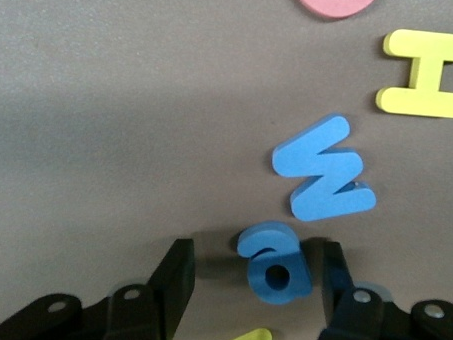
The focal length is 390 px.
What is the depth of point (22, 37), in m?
0.141
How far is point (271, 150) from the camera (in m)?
0.151
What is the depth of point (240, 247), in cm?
15.1
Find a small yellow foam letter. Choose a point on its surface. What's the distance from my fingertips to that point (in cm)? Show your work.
Where the fingertips would meet: pixel (256, 271), depth ≈ 16.4 cm
Small yellow foam letter: pixel (430, 50), depth ≈ 13.5 cm
Ahead = object depth - fingertip depth = 13.5 - 16.4 = -2.9 cm
Right of the fingertips ≈ 6.3 cm
Down from the fingertips ≈ -8.8 cm
Distance = √(ahead² + right² + down²) = √((-2.9)² + 6.3² + (-8.8)²) = 11.2 cm
